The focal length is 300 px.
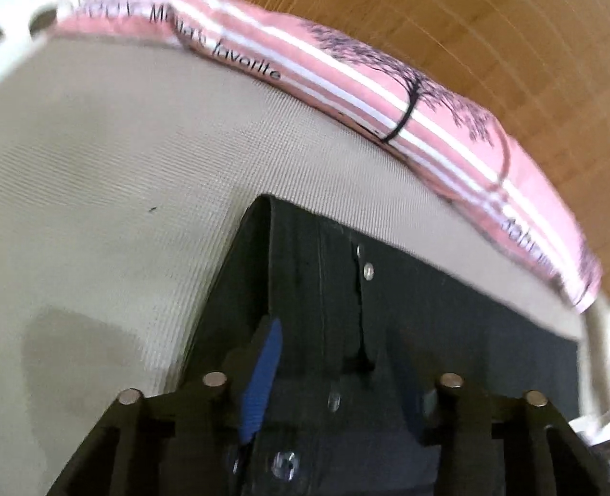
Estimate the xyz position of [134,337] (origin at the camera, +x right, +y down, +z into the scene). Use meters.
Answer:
(-0.097, 0.050, 0.142)

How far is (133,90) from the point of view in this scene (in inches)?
7.71

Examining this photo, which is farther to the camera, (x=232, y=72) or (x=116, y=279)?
(x=232, y=72)

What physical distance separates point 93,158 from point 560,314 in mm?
744

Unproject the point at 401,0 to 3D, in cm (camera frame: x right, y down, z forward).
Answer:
(12.1, -33.6, 28.0)

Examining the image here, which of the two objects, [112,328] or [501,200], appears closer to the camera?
[112,328]

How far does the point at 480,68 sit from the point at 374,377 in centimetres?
43.9

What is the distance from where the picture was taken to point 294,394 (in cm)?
15.0

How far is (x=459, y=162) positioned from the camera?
0.910 ft

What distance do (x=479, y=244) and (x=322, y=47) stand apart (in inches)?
11.74

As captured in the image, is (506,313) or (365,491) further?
(506,313)

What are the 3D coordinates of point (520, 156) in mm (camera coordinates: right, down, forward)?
(275, -119, 295)

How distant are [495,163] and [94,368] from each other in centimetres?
40.3

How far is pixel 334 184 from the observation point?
0.252 meters

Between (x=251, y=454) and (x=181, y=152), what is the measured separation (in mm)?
202

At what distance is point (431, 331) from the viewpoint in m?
0.232

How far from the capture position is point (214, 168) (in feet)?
0.675

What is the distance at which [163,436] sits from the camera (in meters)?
0.065

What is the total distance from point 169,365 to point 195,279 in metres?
0.054

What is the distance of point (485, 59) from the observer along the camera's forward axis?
309 mm

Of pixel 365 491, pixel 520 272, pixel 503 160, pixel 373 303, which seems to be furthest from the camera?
pixel 520 272

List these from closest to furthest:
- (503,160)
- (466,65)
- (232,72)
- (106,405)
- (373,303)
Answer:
(106,405) → (373,303) → (232,72) → (503,160) → (466,65)

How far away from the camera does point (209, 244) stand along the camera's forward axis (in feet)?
0.602
